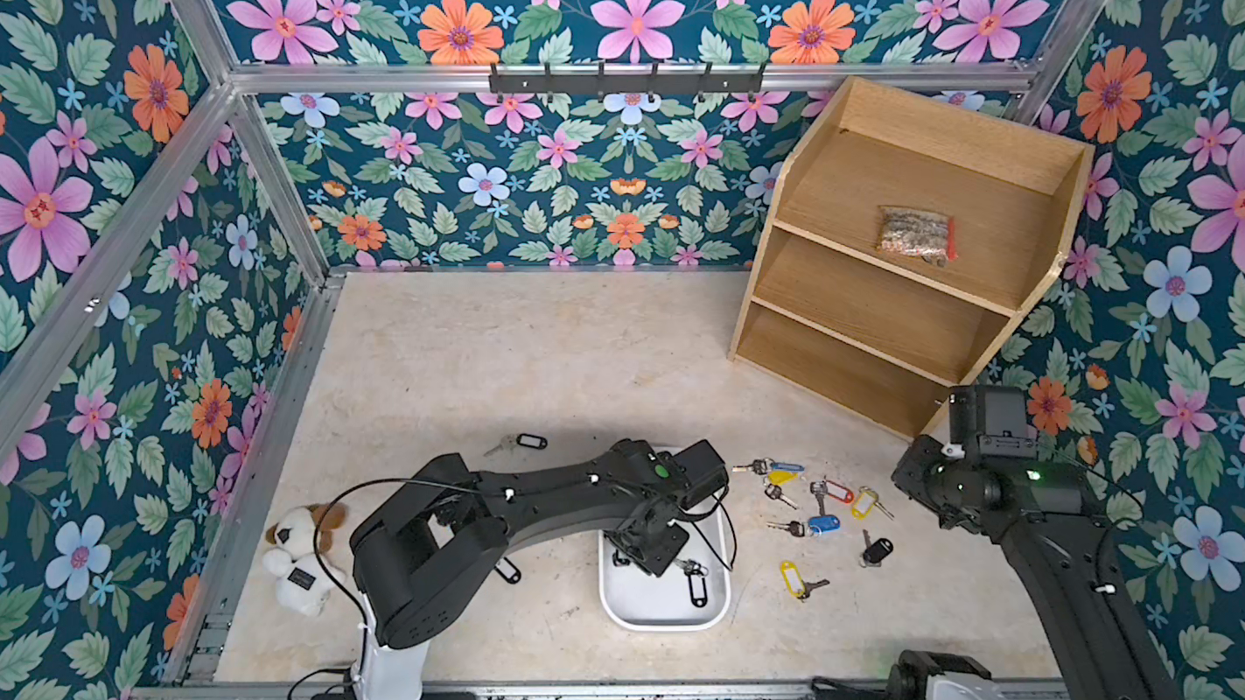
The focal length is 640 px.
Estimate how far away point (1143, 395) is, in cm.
80.2
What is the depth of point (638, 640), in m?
0.82
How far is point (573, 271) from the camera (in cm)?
124.4
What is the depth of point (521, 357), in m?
1.10
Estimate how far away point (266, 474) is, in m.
1.00
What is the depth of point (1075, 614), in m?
0.46
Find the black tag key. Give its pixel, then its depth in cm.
(529, 441), 99.4 cm
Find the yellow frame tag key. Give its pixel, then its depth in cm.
(800, 588), 85.0 cm
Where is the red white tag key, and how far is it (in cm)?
(822, 488), 94.4 cm
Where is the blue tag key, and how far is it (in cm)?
(828, 522), 91.1 cm
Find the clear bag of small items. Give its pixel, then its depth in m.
(933, 237), 0.787 m
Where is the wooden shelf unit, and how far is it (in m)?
(908, 231), 0.799 m
